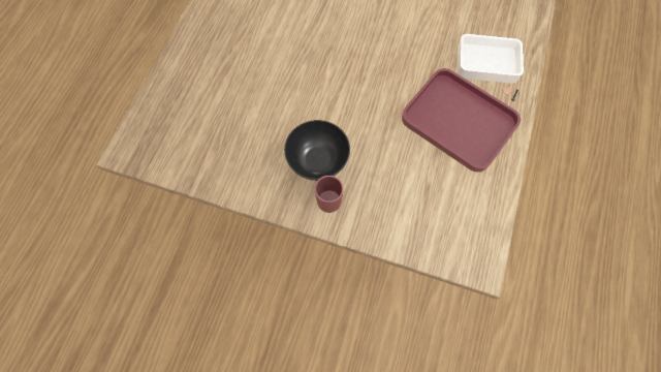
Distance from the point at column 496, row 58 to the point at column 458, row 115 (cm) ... 20.9 cm
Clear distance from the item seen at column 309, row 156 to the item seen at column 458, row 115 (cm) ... 16.2 cm
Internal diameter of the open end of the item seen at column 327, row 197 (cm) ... 5.6 cm
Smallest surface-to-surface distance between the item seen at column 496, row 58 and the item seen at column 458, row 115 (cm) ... 1.3 cm
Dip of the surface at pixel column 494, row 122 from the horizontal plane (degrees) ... 0°
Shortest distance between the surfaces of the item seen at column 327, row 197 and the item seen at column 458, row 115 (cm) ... 24.4 cm
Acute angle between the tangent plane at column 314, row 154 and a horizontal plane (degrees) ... 0°
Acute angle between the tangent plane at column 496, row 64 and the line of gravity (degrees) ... 90°
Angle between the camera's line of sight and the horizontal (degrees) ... 69°
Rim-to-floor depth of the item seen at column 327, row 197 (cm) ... 8.2 cm
